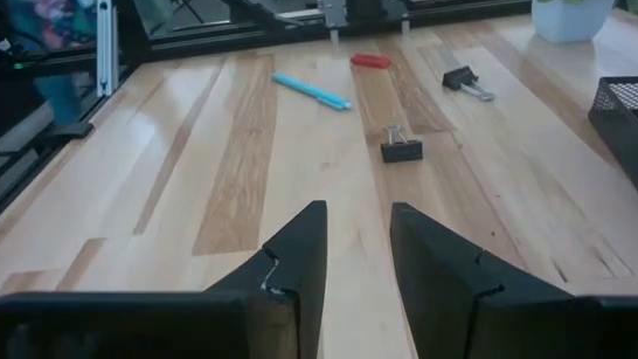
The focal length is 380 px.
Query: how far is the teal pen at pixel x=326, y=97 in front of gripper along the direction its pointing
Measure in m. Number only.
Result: 0.312
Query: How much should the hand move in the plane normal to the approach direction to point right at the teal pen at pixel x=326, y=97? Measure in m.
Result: left: 0.009 / down: 0.037
